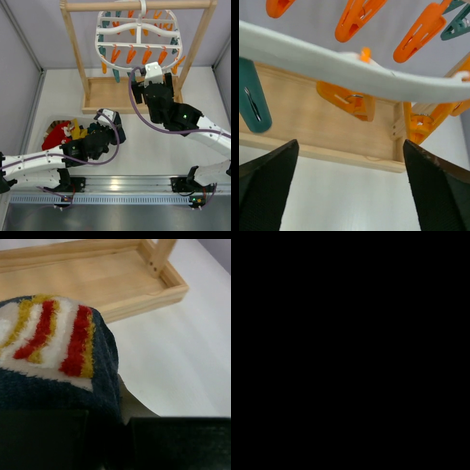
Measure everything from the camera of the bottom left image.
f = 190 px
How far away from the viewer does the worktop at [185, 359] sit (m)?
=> I'd estimate 0.440 m.
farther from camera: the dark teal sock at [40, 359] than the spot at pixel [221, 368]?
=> Nope.
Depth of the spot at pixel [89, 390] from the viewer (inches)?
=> Its depth is about 2.7 in.
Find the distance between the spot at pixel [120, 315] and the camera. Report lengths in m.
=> It's roughly 0.441 m from the lens.
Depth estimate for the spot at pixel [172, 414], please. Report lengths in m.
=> It's about 0.376 m away.
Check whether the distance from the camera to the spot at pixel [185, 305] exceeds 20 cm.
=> Yep.
